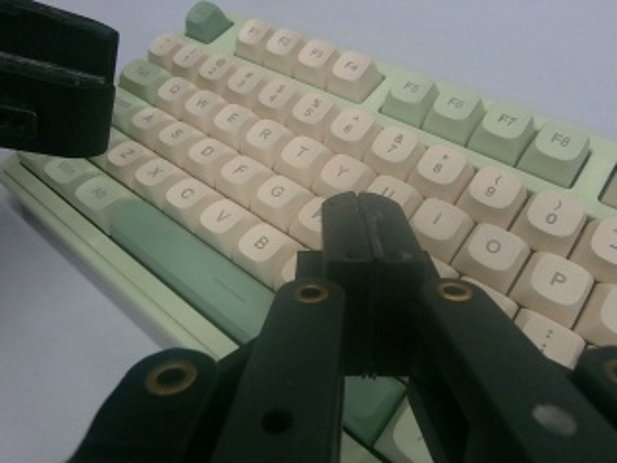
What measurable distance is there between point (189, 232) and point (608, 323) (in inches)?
5.18

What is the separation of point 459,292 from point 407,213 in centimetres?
6.4

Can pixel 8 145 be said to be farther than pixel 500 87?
No

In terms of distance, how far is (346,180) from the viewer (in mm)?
146

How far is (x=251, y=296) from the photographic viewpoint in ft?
0.418

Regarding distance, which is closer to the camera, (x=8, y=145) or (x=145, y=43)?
(x=8, y=145)

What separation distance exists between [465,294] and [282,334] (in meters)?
0.033

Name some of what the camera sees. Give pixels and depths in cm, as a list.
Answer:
- keyboard (498, 145): 14.2 cm

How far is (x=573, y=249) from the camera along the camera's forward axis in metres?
0.122

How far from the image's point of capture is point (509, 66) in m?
0.220

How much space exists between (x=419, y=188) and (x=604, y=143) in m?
0.067

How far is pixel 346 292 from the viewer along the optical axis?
0.263 feet

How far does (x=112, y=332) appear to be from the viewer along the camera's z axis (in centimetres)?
15.7

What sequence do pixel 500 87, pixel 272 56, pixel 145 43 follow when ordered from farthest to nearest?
pixel 145 43
pixel 500 87
pixel 272 56

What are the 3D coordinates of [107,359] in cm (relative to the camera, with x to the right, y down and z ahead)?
(-7.1, 4.5, 15.1)

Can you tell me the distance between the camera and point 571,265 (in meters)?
0.115

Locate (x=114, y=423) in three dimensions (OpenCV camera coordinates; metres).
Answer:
(-0.023, 0.023, 0.050)

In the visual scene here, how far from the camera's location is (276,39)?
19.1 cm
